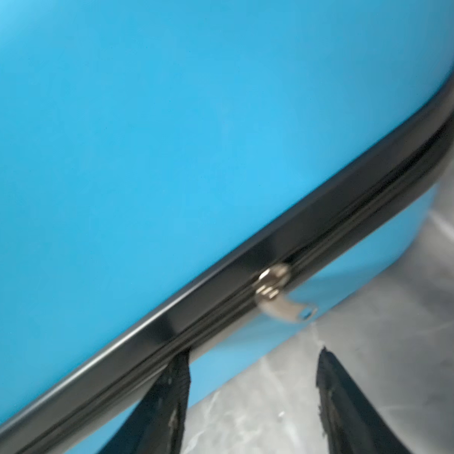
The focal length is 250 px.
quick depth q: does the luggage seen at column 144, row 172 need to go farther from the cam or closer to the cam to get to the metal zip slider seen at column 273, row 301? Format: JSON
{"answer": "farther"}
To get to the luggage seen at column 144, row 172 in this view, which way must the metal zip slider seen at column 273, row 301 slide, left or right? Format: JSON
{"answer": "left"}
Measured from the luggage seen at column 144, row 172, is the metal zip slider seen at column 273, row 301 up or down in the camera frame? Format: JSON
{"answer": "down"}
